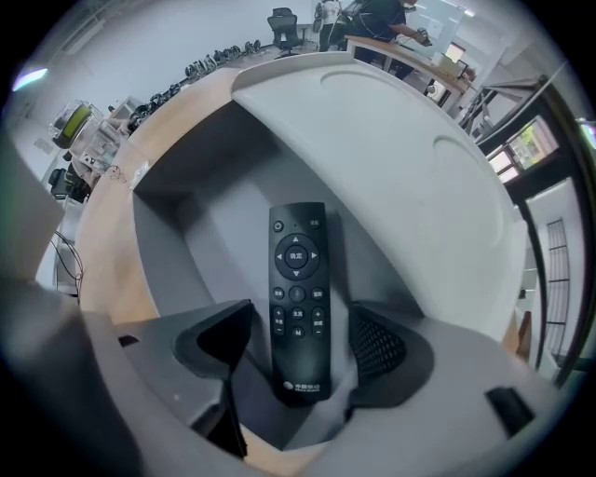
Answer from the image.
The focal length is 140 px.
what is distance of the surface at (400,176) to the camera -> 5.5 cm
